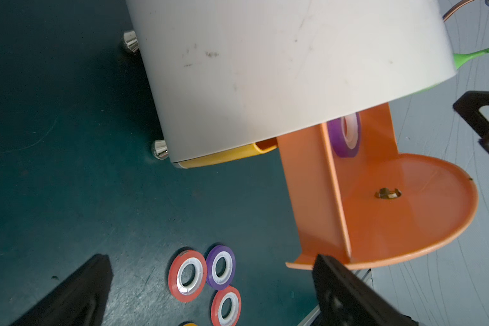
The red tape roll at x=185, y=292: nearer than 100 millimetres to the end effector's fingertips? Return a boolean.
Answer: False
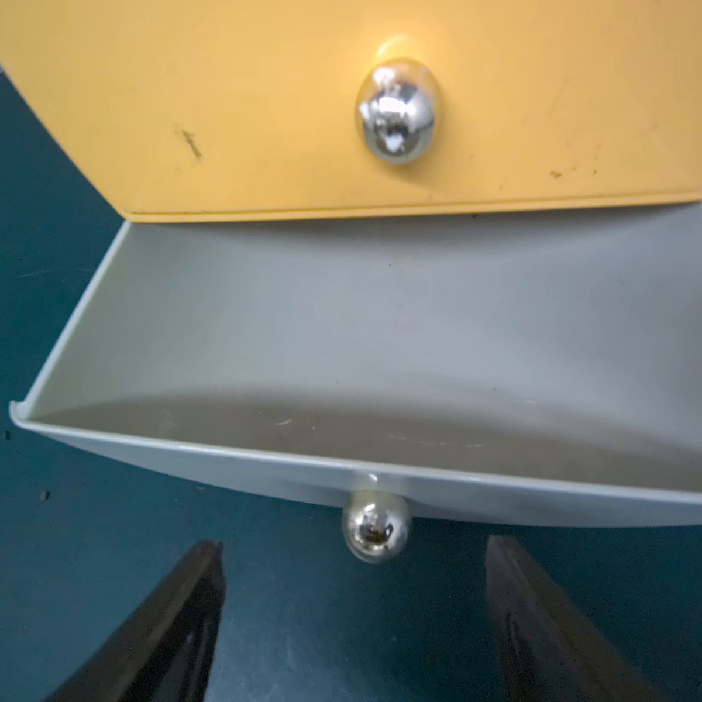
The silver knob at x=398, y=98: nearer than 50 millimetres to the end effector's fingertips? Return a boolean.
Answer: False
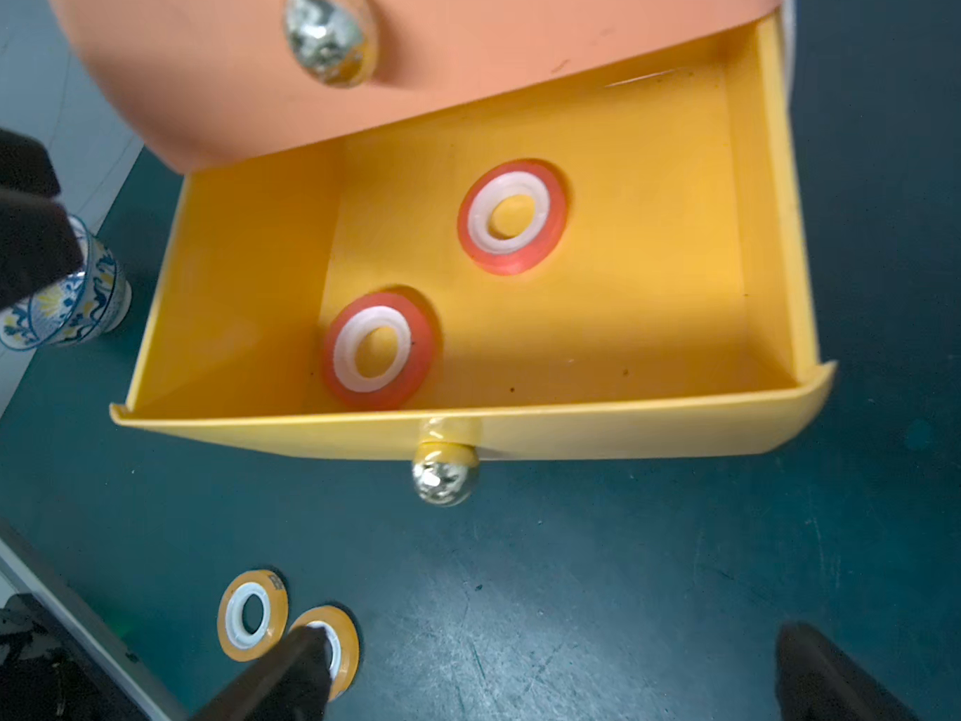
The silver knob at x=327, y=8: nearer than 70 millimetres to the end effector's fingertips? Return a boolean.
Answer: False
